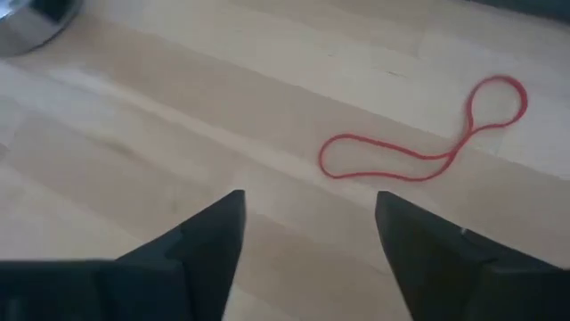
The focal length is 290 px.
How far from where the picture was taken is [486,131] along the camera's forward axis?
183 mm

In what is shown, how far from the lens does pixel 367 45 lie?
8.02 inches

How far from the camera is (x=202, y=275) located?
66 mm

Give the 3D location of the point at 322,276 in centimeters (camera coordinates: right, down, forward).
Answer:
(2.5, 7.3, 18.2)

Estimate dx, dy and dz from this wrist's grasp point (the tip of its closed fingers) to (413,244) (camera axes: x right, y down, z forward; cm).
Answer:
(2.6, 0.5, -2.9)

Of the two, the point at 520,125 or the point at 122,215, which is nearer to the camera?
the point at 520,125

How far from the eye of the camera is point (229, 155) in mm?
204

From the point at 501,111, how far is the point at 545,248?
0.085m

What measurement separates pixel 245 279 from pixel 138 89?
0.535 ft

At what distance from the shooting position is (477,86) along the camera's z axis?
188 millimetres

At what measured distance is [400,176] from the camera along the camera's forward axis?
185 mm

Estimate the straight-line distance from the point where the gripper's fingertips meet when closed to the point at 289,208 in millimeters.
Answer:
84

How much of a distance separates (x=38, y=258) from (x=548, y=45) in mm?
382

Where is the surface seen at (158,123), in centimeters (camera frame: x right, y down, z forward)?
(-9.4, -2.7, 21.7)

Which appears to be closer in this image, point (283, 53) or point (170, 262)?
point (170, 262)

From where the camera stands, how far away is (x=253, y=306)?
184mm

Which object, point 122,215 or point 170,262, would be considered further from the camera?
point 122,215

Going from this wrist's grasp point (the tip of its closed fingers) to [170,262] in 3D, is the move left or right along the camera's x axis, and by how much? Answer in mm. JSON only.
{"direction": "left", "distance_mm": 33}

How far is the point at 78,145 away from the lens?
0.223 meters

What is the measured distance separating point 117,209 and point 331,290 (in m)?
0.160

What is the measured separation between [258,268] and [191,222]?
12.4cm

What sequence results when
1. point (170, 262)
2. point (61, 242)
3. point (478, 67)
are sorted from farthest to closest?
point (61, 242) > point (478, 67) > point (170, 262)

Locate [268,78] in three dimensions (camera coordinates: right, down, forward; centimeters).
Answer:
(-1.1, -5.9, 21.0)

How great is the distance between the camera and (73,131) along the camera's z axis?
0.742ft

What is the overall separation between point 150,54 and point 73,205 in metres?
0.129

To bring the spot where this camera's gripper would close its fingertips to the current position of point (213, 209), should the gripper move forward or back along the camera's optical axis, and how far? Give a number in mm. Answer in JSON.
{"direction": "back", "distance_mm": 23}

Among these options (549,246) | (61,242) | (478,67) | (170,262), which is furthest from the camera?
(61,242)
